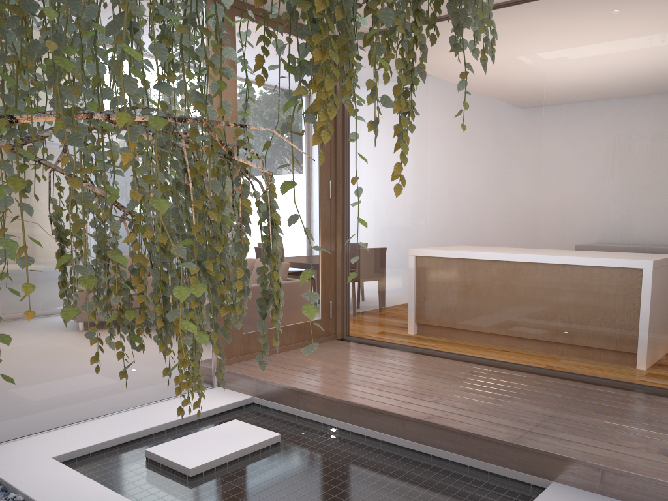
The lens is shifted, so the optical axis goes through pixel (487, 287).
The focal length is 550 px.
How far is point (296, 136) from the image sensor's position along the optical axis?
13.6ft

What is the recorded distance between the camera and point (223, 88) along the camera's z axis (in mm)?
958

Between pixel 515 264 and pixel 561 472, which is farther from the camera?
pixel 515 264

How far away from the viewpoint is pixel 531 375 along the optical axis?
12.0 ft

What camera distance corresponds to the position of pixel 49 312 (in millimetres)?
2925

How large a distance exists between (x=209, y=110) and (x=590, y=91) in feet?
9.06

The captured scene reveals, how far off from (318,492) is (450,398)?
0.94m

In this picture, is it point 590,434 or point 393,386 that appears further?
point 393,386

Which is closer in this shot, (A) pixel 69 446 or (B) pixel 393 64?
(A) pixel 69 446

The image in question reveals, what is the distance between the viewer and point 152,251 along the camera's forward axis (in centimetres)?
143

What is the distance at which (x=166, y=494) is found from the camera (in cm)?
242

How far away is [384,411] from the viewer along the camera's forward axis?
2.98 meters

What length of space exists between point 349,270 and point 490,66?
6.54 feet

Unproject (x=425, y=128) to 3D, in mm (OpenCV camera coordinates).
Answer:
(-494, -1184, 4073)

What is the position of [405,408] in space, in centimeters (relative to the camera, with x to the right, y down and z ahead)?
(-44, 66, 301)

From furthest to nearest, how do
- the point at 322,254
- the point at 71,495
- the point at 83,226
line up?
the point at 322,254 → the point at 71,495 → the point at 83,226

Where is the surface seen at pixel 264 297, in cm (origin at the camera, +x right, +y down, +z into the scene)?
(-51, 2, 124)

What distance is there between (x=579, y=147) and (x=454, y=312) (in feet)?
4.85

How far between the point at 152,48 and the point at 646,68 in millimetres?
3046

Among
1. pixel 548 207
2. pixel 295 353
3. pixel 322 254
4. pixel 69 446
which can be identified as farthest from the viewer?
pixel 322 254

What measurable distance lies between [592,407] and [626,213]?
46.3 inches

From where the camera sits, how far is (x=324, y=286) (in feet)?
14.8

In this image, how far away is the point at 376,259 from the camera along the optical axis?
4444 mm
